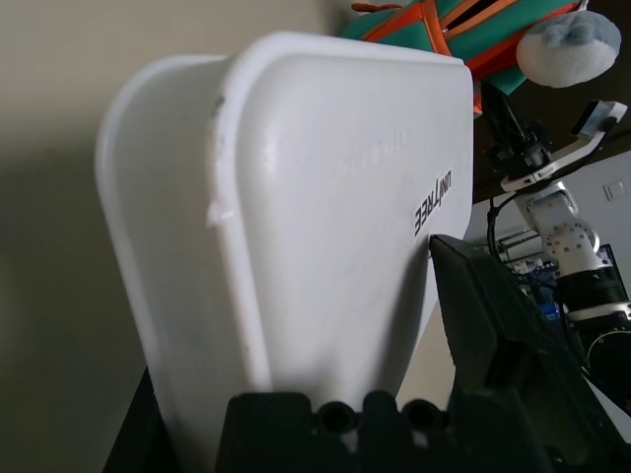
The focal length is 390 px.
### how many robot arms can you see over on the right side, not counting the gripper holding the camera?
There's one robot arm on the right.

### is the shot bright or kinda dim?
Kinda dim, with dark shadows

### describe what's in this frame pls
A black gripper is up close to a white plastic container with UNITREE printed on it, with a robot arm and a colorful green and orange item in the background.

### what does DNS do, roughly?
Translates domain names to IP addresses

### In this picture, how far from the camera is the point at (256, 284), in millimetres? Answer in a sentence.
The camera sees the point at (256, 284) at a depth of 63 millimetres.

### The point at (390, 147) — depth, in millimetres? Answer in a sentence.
Seen from the camera, the point at (390, 147) lies at a depth of 100 millimetres.

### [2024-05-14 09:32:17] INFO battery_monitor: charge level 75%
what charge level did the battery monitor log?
75%

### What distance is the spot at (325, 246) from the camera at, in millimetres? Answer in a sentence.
From the look of it, the spot at (325, 246) is 76 millimetres from the camera.

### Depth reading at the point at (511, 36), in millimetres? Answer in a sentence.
Measured from the camera, the point at (511, 36) is 353 millimetres away.

